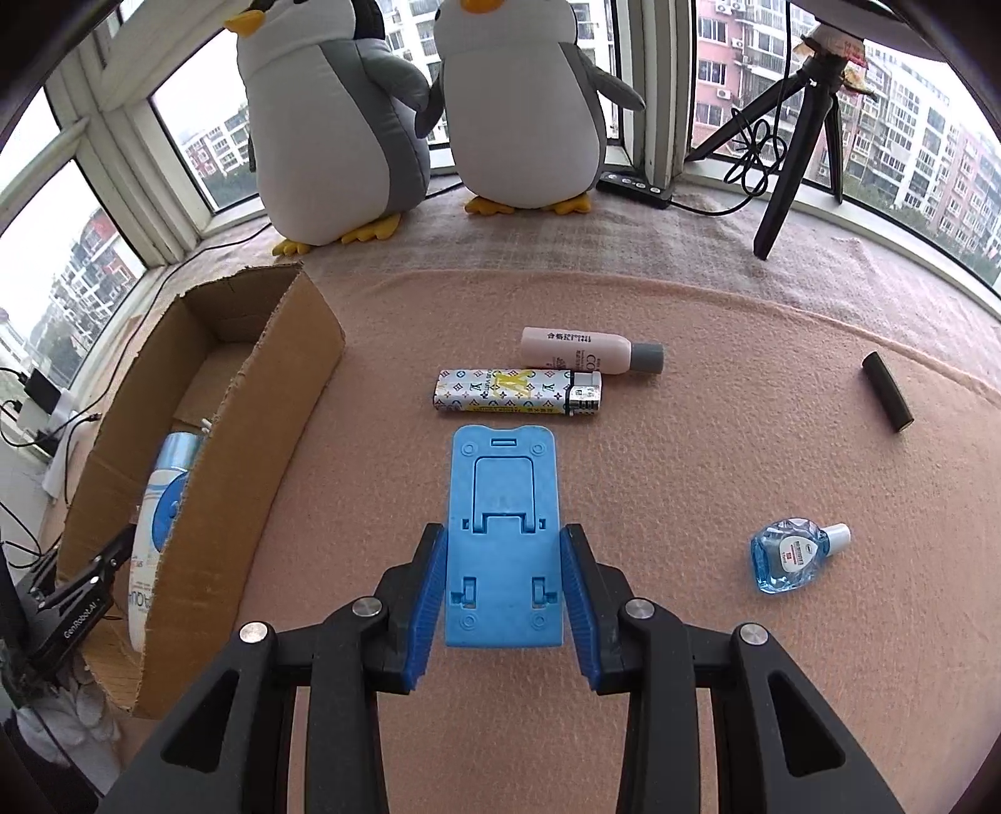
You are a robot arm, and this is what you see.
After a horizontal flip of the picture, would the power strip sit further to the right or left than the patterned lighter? left
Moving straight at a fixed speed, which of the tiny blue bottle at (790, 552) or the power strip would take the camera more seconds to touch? the power strip
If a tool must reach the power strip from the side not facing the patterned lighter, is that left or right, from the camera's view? right
